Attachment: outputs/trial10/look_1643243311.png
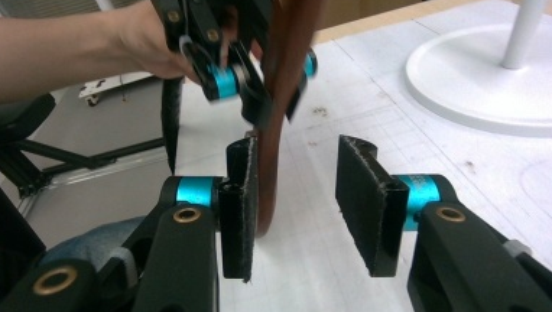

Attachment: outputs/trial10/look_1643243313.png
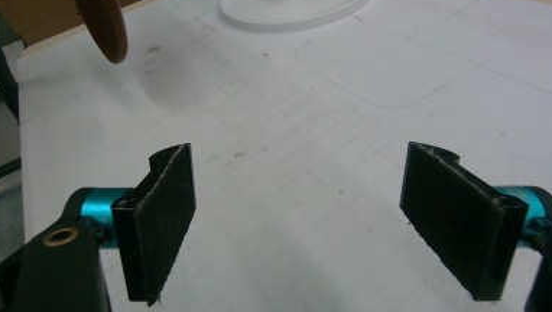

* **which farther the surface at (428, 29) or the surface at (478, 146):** the surface at (428, 29)
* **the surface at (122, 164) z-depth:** 10 inches
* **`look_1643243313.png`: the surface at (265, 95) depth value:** 11 inches
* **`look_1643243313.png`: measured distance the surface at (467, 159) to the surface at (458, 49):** 5 inches
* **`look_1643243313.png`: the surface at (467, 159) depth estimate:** 8 inches
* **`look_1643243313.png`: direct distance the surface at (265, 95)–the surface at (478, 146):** 7 inches
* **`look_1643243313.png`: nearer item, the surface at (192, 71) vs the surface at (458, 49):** the surface at (458, 49)
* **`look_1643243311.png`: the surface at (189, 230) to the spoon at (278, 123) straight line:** 4 inches
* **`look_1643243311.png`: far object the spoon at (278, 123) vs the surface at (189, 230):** the spoon at (278, 123)
